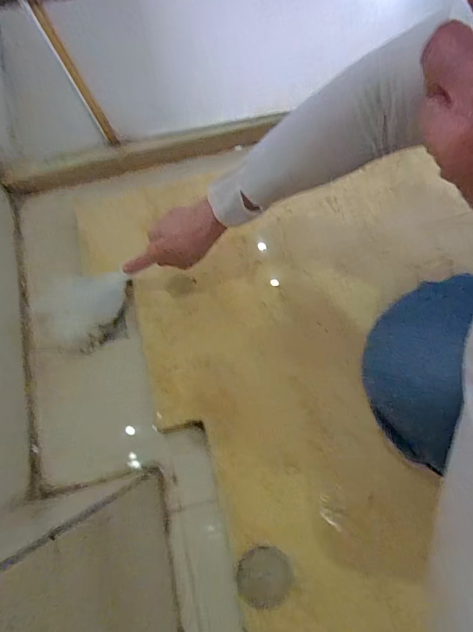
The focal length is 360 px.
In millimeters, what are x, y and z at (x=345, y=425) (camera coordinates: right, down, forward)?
(166, 163, 531)

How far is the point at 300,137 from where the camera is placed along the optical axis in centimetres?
33.5

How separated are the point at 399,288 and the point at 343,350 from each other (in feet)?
0.453

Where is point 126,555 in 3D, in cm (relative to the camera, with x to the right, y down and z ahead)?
(-15.0, 33.6, 51.8)

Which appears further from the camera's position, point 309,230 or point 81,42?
point 309,230

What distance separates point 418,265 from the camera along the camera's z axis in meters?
0.571

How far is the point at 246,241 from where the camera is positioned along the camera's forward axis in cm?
60.7

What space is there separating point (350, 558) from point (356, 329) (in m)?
0.324

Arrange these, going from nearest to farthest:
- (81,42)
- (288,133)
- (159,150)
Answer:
(288,133)
(81,42)
(159,150)

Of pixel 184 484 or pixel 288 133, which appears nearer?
pixel 288 133

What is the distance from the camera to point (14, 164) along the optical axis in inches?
24.98

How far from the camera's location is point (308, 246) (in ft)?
1.998

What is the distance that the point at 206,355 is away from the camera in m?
0.573

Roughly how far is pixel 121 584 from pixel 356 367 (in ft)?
1.440

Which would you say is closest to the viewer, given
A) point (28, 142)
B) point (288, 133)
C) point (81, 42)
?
point (288, 133)

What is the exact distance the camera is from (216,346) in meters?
0.573

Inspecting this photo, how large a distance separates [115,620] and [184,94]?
77.1 centimetres

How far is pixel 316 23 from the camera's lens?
0.526m

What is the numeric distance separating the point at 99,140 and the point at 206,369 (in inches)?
16.76

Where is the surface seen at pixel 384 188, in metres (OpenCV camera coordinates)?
(0.252, -0.213, 0.591)

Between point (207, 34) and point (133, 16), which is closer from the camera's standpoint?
point (133, 16)

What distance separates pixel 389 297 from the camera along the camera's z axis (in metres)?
0.567

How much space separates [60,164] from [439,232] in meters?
0.655
